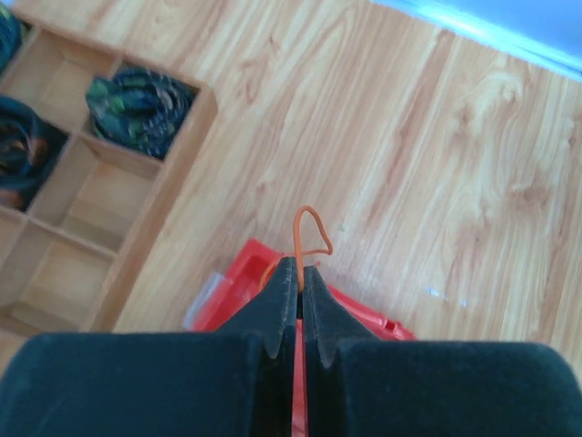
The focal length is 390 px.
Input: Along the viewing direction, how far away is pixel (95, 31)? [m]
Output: 0.429
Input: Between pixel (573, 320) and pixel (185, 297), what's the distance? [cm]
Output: 36.9
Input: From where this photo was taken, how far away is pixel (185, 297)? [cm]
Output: 36.2
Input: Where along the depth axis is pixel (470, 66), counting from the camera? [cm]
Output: 43.3
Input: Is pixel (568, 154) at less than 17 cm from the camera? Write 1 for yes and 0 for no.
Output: 0
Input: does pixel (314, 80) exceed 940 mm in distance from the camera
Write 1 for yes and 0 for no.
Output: 0
